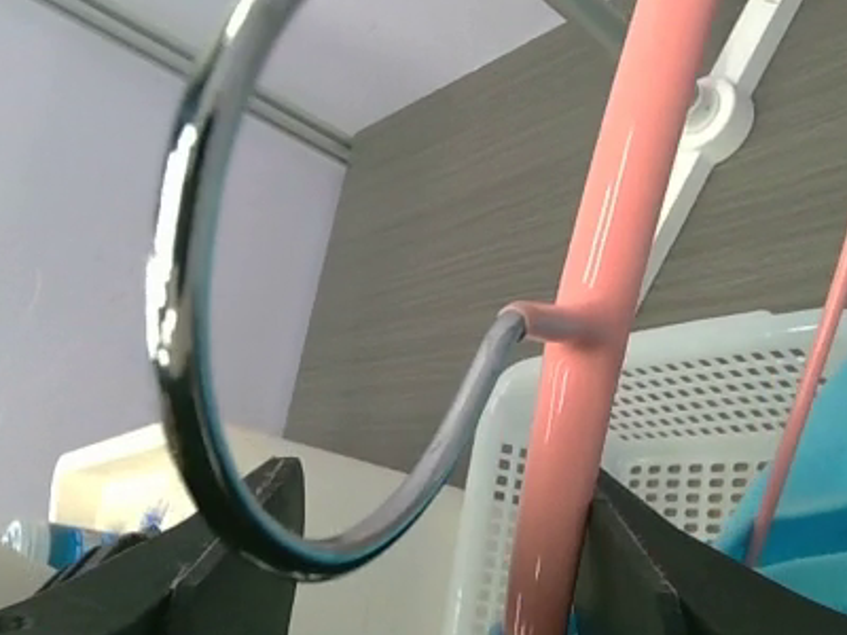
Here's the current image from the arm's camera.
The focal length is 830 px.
1. Please report the distance between the fingertips and the white basket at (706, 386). Measure in mm. Leave out the unit.
346
